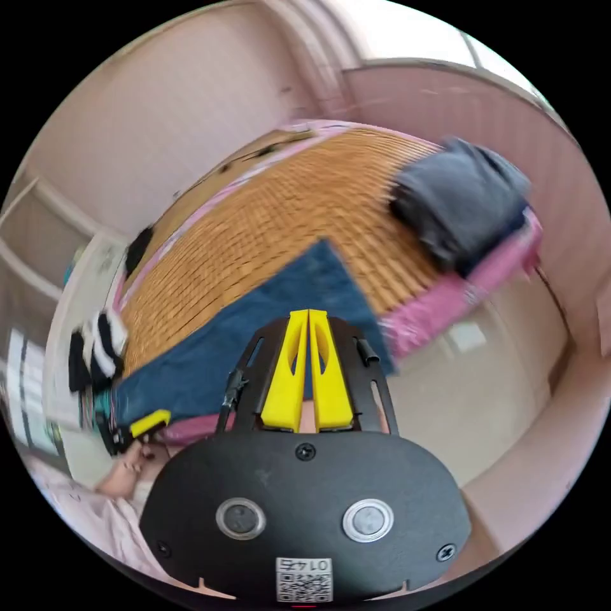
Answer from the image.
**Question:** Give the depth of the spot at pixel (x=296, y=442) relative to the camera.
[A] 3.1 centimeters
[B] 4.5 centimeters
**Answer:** B

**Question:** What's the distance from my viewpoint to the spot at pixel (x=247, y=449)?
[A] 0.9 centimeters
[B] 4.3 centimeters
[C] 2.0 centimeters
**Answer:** B

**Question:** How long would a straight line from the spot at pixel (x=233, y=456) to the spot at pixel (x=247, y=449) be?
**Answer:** 0.5 centimeters

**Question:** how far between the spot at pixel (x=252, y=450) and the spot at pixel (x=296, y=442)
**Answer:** 1.4 centimeters

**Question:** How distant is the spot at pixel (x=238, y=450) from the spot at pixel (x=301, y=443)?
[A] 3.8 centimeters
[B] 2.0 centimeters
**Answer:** B

